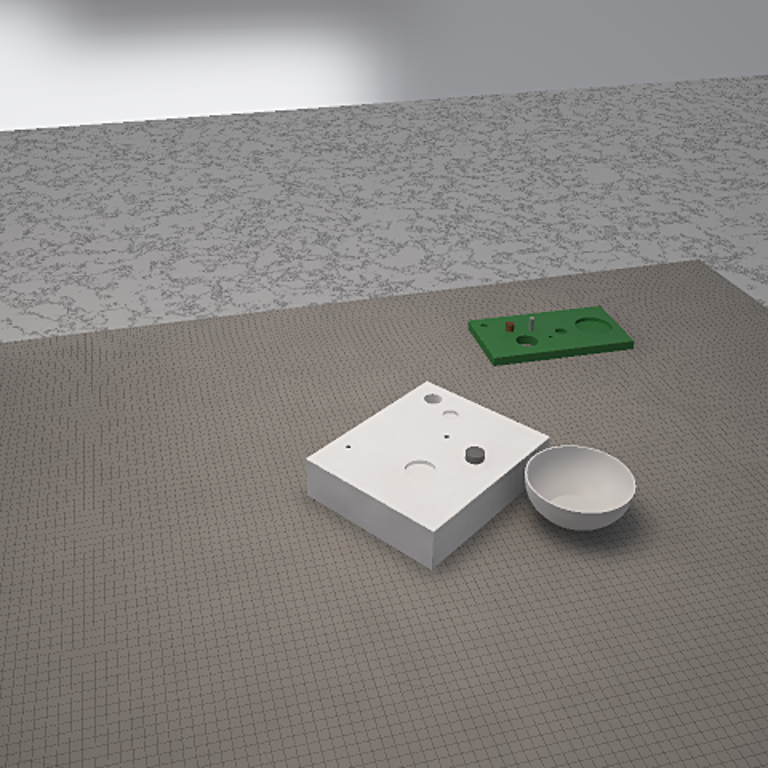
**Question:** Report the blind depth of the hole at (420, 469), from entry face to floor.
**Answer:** 0.004 metres

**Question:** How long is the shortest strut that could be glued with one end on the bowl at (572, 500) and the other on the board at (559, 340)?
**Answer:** 0.215 metres

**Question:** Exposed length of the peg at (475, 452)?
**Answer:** 0.007 metres

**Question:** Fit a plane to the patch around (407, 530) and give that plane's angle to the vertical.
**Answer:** 0 degrees

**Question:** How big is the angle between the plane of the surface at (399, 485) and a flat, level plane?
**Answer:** 1 degree

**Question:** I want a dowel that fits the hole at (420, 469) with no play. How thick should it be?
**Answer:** 0.029 metres

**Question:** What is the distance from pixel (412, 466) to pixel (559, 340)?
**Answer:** 0.336 metres

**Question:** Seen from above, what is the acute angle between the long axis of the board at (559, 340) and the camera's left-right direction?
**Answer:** 14 degrees

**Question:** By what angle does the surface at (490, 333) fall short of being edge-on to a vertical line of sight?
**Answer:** 88 degrees

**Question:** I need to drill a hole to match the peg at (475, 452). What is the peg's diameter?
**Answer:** 0.017 metres

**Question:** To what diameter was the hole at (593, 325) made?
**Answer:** 0.044 metres

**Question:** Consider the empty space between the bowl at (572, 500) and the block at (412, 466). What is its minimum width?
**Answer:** 0.005 metres

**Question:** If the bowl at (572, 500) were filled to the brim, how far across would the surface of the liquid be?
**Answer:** 0.092 metres

